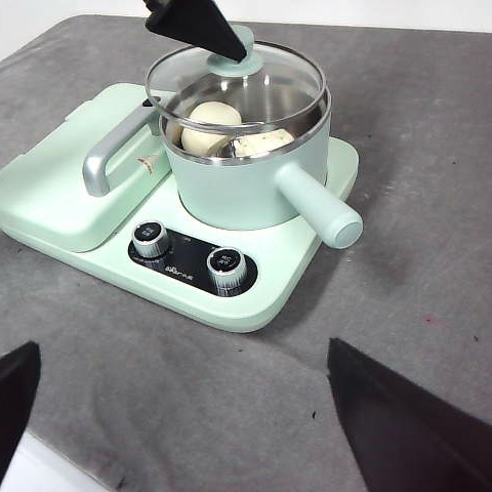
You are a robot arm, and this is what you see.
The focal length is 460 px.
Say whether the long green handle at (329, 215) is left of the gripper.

No.

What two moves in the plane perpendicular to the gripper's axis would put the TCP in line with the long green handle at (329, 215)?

110 mm right, 34 mm down.

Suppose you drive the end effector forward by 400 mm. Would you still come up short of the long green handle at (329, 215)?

No.

